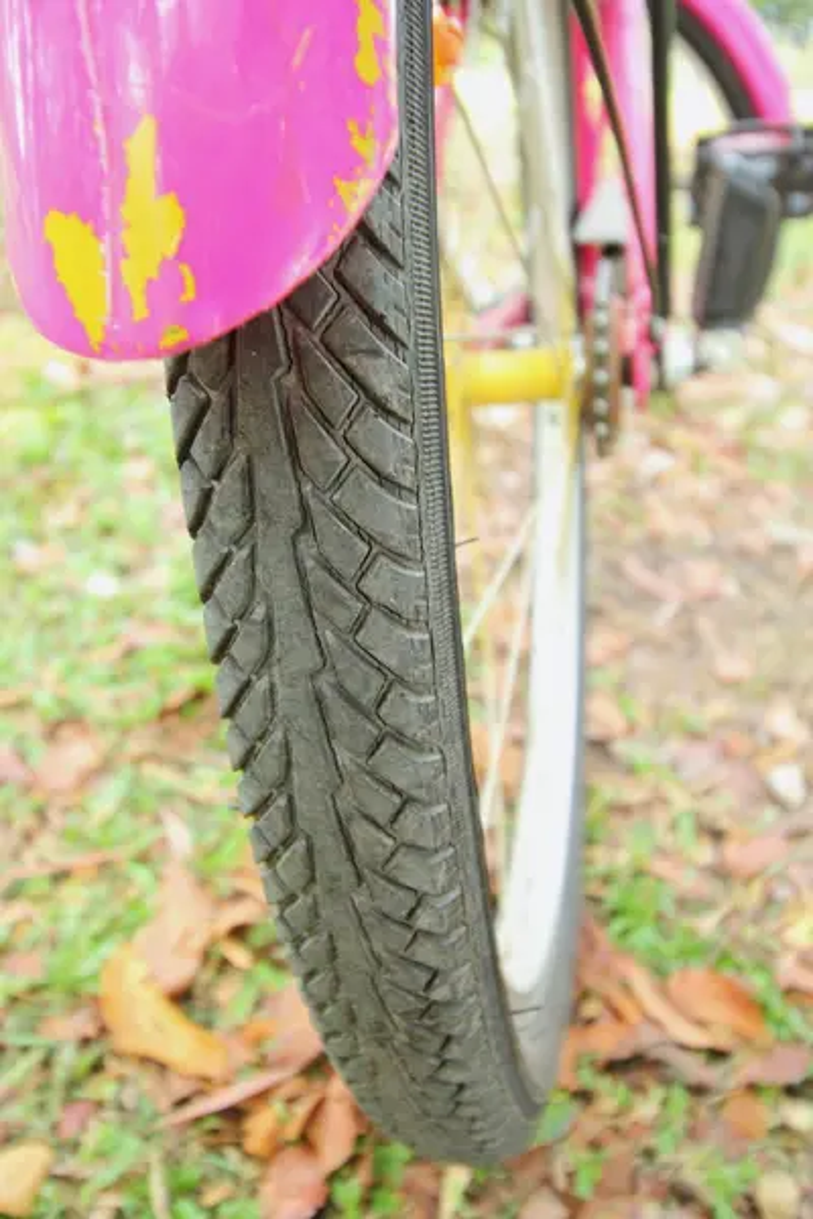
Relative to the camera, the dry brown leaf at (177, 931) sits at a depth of 82 cm.
